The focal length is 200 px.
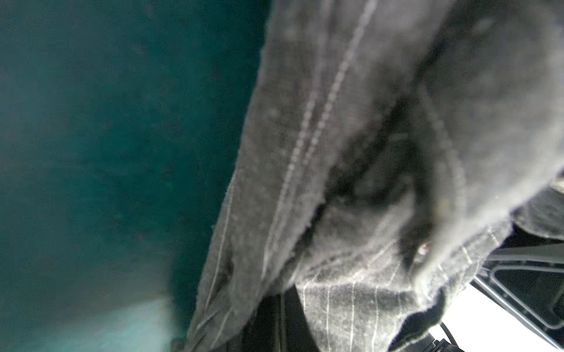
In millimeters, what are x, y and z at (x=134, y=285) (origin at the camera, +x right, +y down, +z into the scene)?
(-47, 35, 64)

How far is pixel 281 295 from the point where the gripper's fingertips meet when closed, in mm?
19

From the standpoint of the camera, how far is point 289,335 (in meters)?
0.061

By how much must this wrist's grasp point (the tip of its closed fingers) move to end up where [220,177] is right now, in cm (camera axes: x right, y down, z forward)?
(-1.7, -4.9, -3.5)

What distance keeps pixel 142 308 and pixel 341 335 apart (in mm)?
101

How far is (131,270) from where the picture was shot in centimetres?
6.1

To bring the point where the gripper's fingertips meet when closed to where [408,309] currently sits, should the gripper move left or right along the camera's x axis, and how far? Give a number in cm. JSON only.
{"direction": "right", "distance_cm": 7.3}

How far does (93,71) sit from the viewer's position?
0.118ft

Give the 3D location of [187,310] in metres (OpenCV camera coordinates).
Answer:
(-0.039, 0.055, 0.083)

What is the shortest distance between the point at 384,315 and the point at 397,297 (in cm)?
1.2

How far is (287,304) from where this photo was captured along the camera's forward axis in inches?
2.84

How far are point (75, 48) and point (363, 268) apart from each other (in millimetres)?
113

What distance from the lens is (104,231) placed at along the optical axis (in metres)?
0.051

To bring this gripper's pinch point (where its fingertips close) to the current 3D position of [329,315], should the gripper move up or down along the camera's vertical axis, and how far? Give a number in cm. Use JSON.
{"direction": "down", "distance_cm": 2.1}

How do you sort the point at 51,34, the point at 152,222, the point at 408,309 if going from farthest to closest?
1. the point at 408,309
2. the point at 152,222
3. the point at 51,34

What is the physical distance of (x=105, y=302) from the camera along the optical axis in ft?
0.205

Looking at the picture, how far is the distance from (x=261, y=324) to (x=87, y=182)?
6.2cm

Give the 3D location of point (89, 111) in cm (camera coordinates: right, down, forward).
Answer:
(-3.7, -1.1, 3.9)

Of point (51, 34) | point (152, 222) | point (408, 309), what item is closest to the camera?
point (51, 34)

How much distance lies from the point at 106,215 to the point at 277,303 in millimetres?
61

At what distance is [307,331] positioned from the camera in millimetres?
63

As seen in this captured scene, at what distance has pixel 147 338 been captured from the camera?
8.0 centimetres

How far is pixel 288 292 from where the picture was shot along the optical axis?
7.7 centimetres

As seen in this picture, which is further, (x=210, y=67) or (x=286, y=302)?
(x=286, y=302)

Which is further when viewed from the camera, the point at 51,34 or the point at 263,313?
the point at 263,313

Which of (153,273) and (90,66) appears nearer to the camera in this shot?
(90,66)
